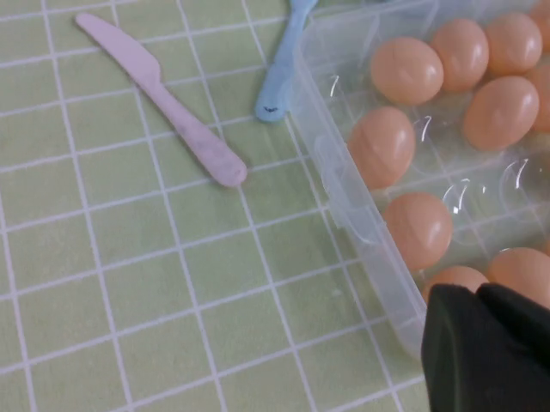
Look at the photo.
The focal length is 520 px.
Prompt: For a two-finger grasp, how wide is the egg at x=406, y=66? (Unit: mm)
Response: 45mm wide.

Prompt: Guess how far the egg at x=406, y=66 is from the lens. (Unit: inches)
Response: It's 12.9in away.

